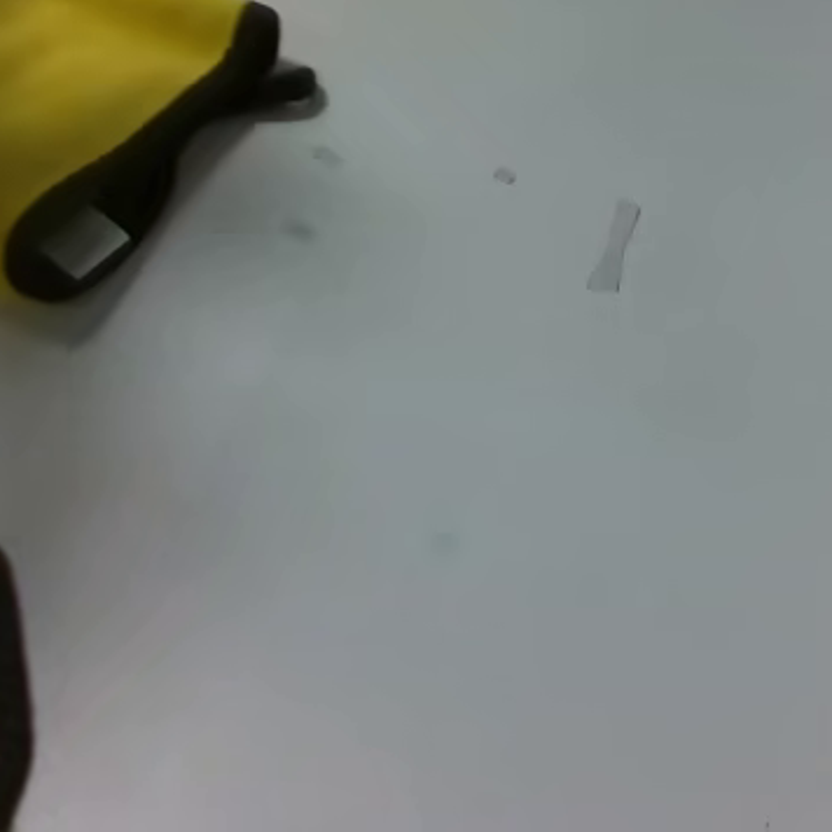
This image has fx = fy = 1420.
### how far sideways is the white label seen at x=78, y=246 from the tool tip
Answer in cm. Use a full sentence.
The sideways correction needed to align the end effector with the white label seen at x=78, y=246 is 13.8 centimeters left.

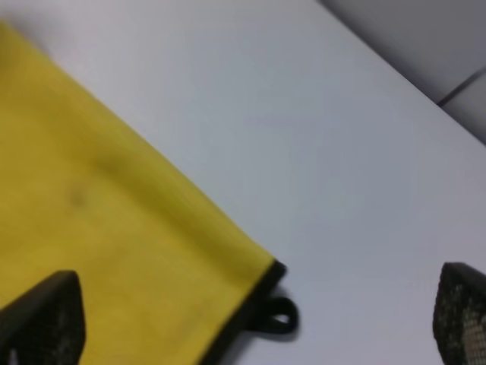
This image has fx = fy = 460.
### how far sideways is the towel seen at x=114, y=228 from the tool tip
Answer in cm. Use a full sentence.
The sideways correction needed to align the end effector with the towel seen at x=114, y=228 is 6.9 centimeters left.

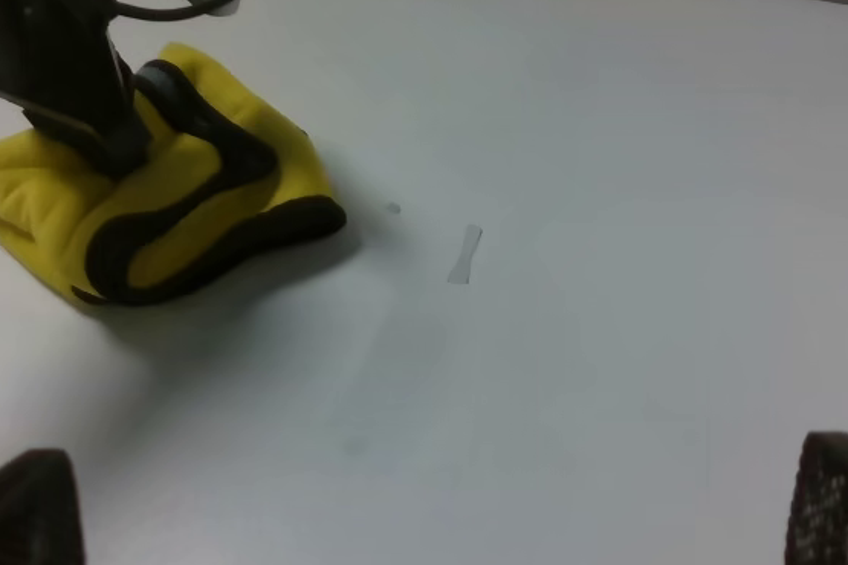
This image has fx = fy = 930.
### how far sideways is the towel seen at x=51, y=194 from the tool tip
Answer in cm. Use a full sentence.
The sideways correction needed to align the end effector with the towel seen at x=51, y=194 is 15.3 centimeters left.

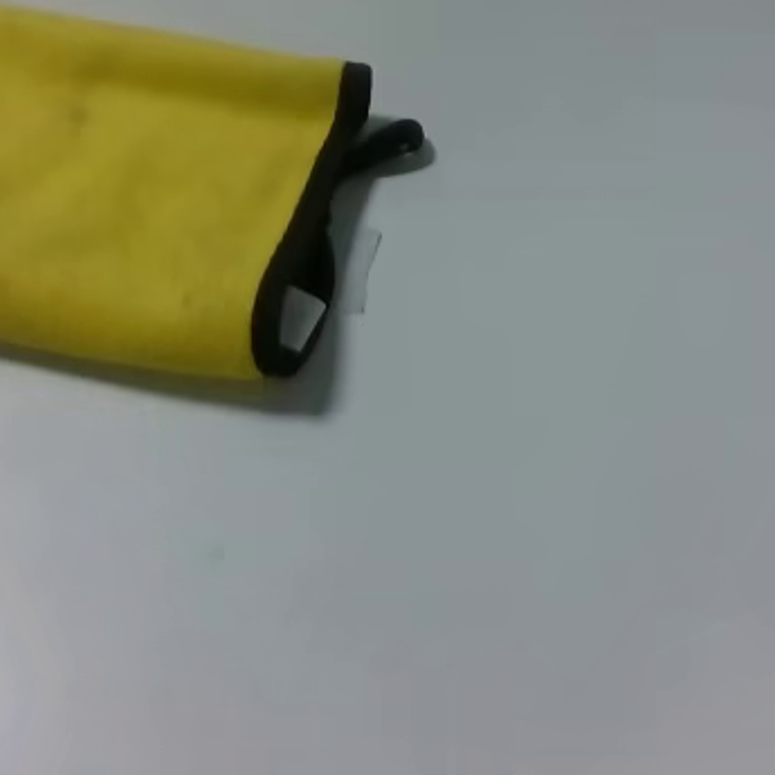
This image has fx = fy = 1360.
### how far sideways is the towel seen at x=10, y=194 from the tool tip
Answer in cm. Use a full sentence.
The sideways correction needed to align the end effector with the towel seen at x=10, y=194 is 12.5 centimeters left.

